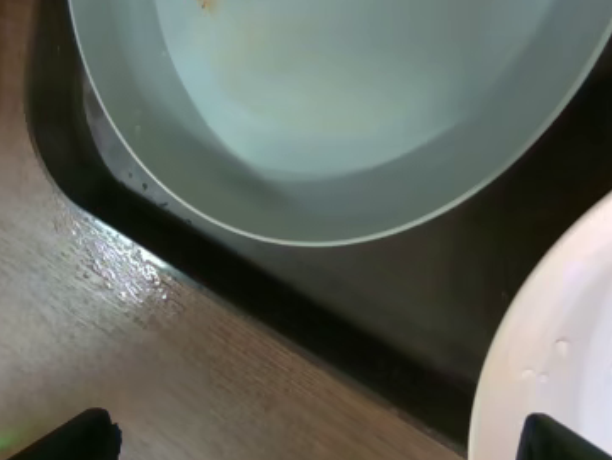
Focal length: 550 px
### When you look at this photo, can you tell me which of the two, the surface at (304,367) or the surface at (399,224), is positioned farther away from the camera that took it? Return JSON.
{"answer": "surface at (304,367)"}

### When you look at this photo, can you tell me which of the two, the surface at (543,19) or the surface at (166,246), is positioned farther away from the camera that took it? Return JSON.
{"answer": "surface at (166,246)"}

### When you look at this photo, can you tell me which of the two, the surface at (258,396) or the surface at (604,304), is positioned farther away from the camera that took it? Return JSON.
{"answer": "surface at (258,396)"}

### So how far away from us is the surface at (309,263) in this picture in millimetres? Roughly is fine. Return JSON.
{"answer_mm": 207}

